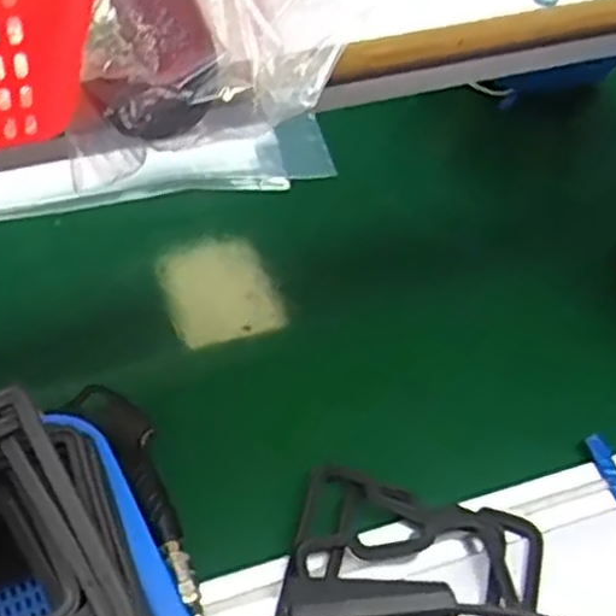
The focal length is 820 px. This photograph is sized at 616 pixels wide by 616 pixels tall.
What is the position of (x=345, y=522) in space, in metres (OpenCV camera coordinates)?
(0.026, 0.163, 0.636)

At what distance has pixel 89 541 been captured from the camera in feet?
1.310

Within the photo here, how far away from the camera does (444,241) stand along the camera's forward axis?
3.470ft

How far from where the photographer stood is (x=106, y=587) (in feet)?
1.283

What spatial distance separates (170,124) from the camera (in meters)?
0.305

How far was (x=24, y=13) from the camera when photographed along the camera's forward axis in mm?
238

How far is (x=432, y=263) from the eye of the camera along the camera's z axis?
3.537ft

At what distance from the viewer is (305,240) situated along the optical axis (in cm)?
112.3

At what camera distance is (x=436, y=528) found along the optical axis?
623 mm

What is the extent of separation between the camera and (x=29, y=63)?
0.257 metres

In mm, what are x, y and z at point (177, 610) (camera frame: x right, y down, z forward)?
(-75, 172, 468)
